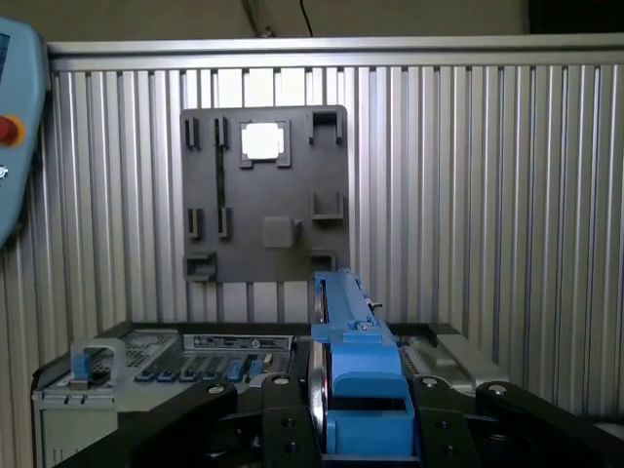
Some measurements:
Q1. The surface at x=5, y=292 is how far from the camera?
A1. The camera is 49.4 cm from the surface at x=5, y=292.

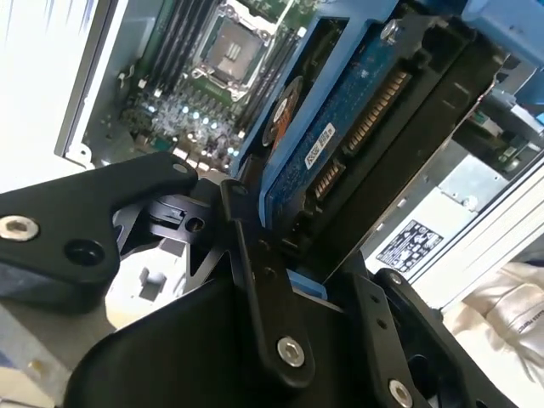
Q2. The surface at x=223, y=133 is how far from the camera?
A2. The camera is 45.8 cm from the surface at x=223, y=133.

